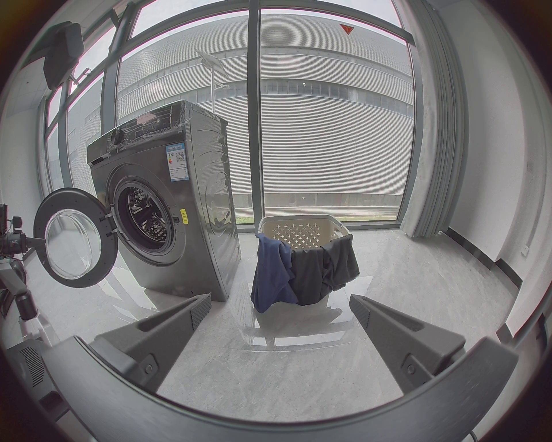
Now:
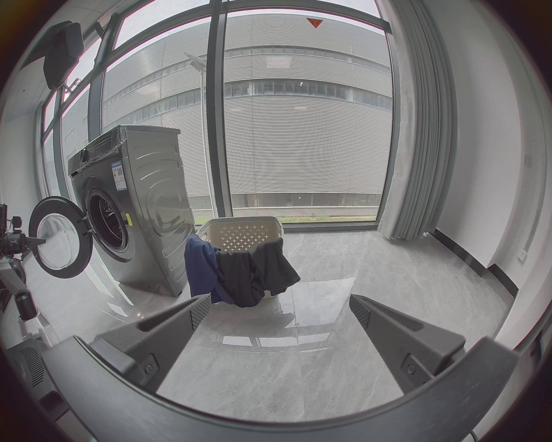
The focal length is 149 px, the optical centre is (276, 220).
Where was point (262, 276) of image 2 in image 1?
[333, 271]
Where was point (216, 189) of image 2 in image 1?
[253, 187]
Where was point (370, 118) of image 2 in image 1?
[395, 124]
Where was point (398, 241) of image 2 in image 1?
[418, 239]
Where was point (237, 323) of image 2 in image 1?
[300, 322]
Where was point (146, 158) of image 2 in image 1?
[205, 146]
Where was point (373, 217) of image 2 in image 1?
[393, 217]
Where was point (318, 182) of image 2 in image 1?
[349, 182]
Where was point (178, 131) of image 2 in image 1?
[226, 123]
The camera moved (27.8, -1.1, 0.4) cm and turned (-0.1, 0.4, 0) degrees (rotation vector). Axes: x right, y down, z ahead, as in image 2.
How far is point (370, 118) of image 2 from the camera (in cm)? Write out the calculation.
In image 1: (395, 124)
Lens distortion: too large to triangulate
Depth by eye ≈ 96.0 cm
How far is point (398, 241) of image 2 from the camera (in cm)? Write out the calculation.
In image 1: (418, 239)
Lens distortion: too large to triangulate
Depth by eye ≈ 110.9 cm
